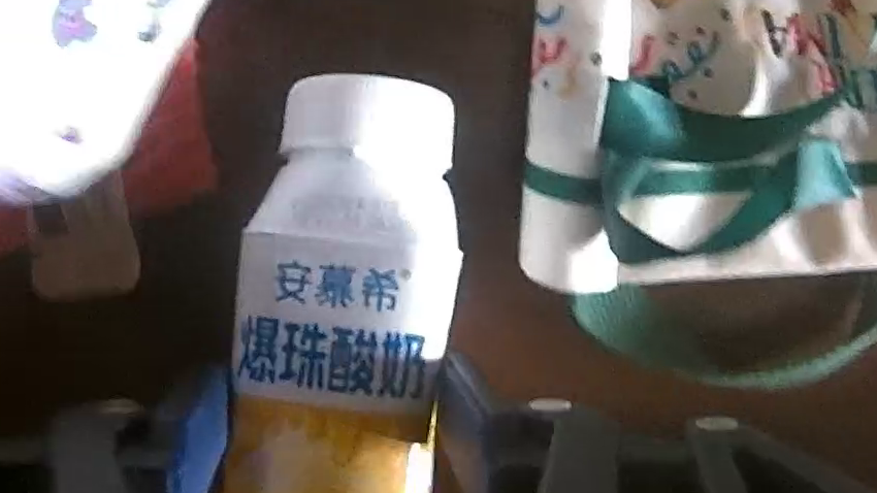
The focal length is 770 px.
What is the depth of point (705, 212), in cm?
17.0
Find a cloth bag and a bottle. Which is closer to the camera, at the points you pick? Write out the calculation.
Cloth bag: at (817, 148), depth ≈ 16.2 cm
Bottle: at (347, 283), depth ≈ 12.4 cm
Comparison: 12.4 < 16.2
Closer: bottle
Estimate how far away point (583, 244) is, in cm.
17.4
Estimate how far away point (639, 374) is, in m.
0.198
